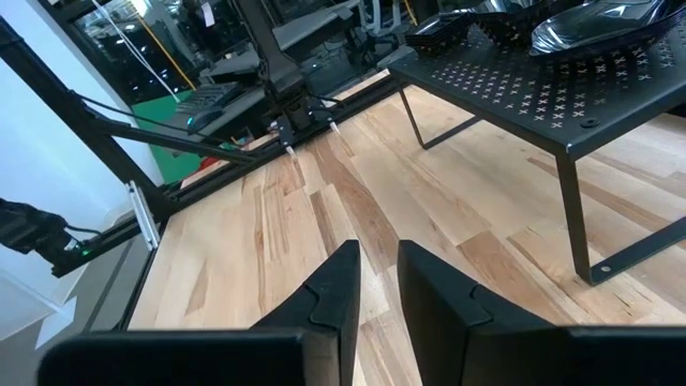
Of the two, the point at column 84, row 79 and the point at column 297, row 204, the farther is the point at column 84, row 79.
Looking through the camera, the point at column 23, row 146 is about two thousand seven hundred forty-five millimetres away.
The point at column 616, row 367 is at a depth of thirty-six millimetres.
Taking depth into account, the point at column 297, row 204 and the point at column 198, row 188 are three hundred thirty-six millimetres apart.
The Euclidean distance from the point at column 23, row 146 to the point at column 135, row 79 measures one thousand one hundred fifty-one millimetres.
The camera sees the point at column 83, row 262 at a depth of seven hundred seventy-four millimetres.
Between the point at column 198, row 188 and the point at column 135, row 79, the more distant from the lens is the point at column 135, row 79.
